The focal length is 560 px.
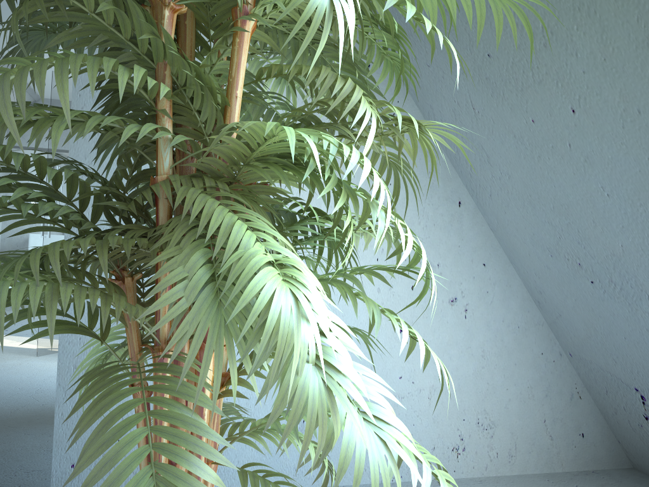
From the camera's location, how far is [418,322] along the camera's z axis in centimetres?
211

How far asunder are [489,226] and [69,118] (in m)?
1.79

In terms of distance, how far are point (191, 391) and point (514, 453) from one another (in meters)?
1.88

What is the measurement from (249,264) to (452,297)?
167cm

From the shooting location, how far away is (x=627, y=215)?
59.2 inches

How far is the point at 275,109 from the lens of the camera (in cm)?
107

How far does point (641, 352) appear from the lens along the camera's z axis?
1818mm

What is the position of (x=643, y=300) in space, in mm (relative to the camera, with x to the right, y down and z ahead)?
(940, 169, 1656)

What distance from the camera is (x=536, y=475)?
87.0 inches

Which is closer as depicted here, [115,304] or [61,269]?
[115,304]

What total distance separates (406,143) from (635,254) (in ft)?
3.07

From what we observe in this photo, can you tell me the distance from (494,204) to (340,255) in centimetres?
118

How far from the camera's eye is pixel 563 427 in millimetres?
2264

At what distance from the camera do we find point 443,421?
2132 mm

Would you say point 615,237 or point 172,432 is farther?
point 615,237

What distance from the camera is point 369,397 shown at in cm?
66

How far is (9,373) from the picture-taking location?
1774 millimetres

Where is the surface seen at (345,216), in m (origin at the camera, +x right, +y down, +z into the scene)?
(0.04, -0.05, 0.99)

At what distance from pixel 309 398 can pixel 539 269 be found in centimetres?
169

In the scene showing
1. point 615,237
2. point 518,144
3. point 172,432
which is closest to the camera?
point 172,432

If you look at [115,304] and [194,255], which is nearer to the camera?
[194,255]

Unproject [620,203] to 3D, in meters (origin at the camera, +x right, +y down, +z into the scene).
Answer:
(0.79, -0.11, 1.50)

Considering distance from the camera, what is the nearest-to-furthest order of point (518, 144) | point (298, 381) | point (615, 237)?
point (298, 381), point (615, 237), point (518, 144)
